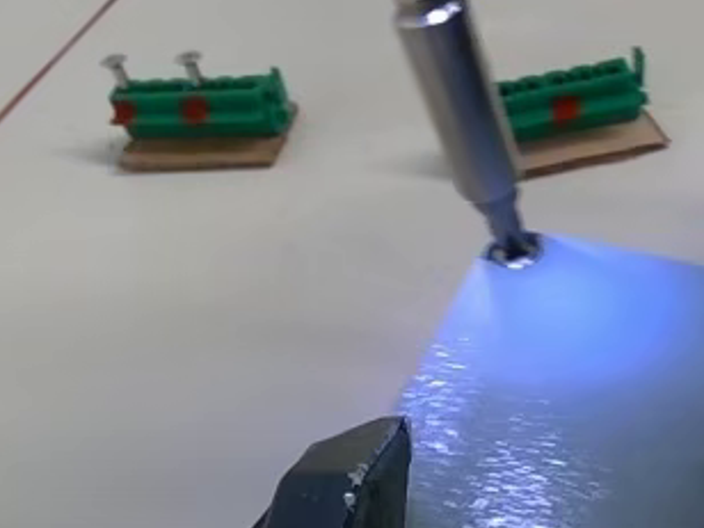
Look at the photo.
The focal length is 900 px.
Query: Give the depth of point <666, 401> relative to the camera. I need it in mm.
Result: Estimated at 106 mm.
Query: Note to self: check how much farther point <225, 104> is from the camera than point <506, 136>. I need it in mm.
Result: Around 127 mm, I think.
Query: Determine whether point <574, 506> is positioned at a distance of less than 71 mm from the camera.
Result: No.
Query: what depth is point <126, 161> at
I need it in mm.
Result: Depth: 265 mm.
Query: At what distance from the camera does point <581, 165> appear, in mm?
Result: About 223 mm from the camera.
